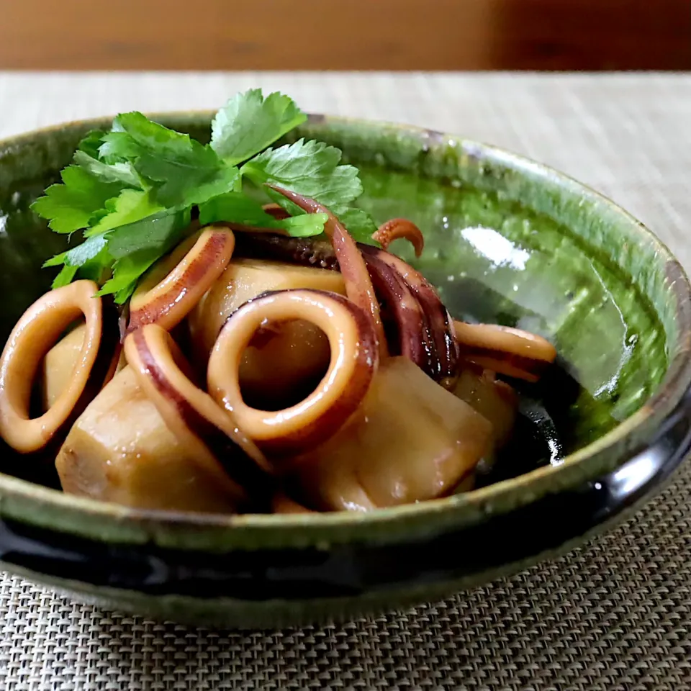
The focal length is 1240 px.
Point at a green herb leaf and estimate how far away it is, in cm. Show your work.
Pixel: (170, 161)
Edge pixels: (114, 125), (226, 191)
Size in pixels = sqrt((226 - 114)^2 + (191 - 125)^2) = 130 px
Physical size: about 3.3 cm
Depth = focal length * physical size / size in pixels = 1240 * 3.3 / 130 = 31.5 cm
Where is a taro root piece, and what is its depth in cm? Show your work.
Pixel: (396, 445)
Edge pixels: (301, 489), (473, 409)
Size in pixels = sqrt((473 - 301)^2 + (489 - 409)^2) = 190 px
Physical size: about 4.3 cm
Depth = focal length * physical size / size in pixels = 1240 * 4.3 / 190 = 28.1 cm
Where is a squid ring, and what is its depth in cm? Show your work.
Pixel: (328, 390)
Edge pixels: (235, 417), (366, 314)
Size in pixels = sqrt((366 - 235)^2 + (417 - 314)^2) = 167 px
Physical size: about 3.7 cm
Depth = focal length * physical size / size in pixels = 1240 * 3.7 / 167 = 27.5 cm
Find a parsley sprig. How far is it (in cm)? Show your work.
Pixel: (184, 181)
Edge pixels: (37, 213), (340, 155)
Size in pixels = sqrt((340 - 37)^2 + (213 - 155)^2) = 309 px
Physical size: about 7.9 cm
Depth = focal length * physical size / size in pixels = 1240 * 7.9 / 309 = 31.7 cm
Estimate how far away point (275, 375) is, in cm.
29.7
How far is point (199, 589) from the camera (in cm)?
22.8
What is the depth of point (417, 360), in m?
0.30
